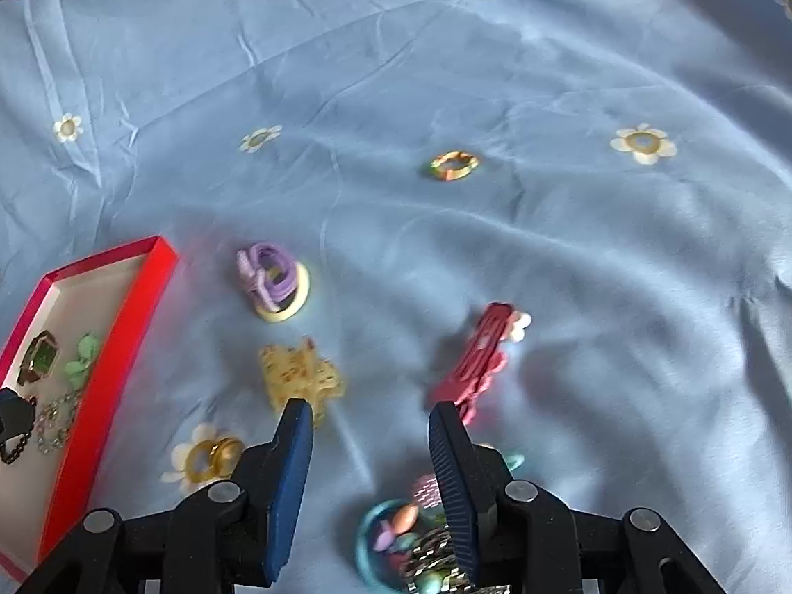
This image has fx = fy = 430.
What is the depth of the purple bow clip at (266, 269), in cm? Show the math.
Physical size ≈ 3.2 cm
Edges: (248, 293), (283, 250)
Apparent size = √((283 - 248)² + (293 - 250)²) = 55 px
Distance from the camera = focal length × physical size / apparent size = 430 × 3.2 / 55 = 25.0 cm
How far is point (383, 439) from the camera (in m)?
0.174
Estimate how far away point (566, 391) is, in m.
0.156
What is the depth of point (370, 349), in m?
0.207
